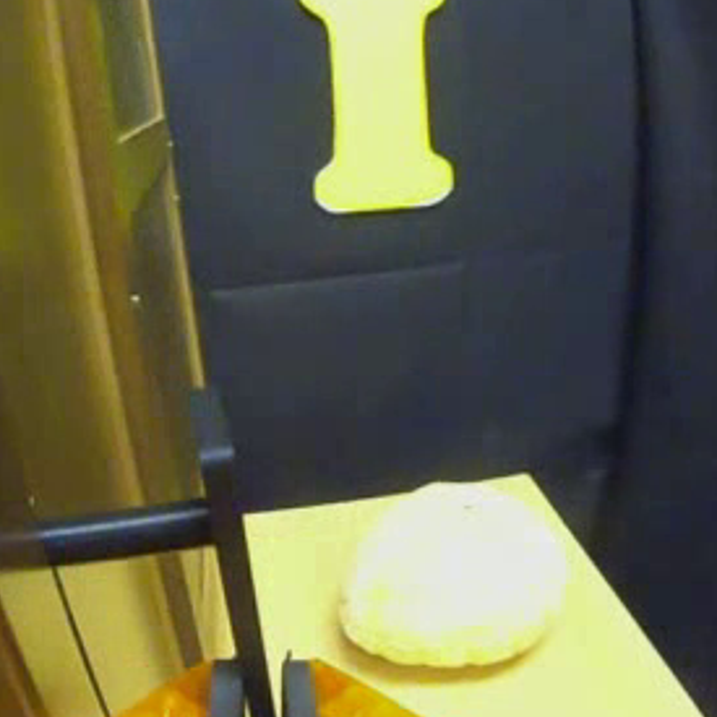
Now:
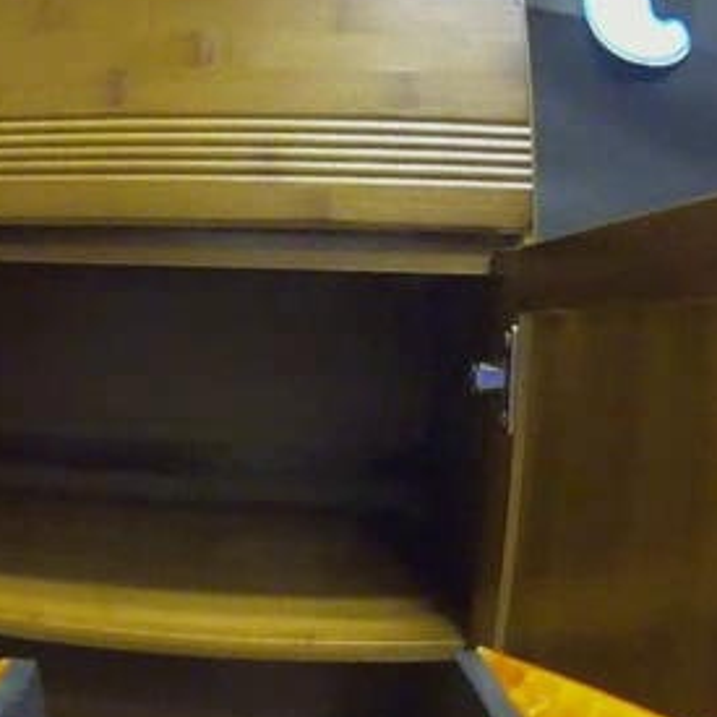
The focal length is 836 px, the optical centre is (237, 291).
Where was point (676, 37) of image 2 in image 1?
out of view
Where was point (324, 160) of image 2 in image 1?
out of view
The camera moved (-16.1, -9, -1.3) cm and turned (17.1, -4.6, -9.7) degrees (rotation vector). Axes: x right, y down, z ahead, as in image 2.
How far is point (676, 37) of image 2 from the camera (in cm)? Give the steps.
Same point in image 1: out of view, so can't triangulate
Depth ≈ 95.1 cm
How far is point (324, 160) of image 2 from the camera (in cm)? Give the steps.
Same point in image 1: out of view, so can't triangulate
Depth ≈ 37.8 cm
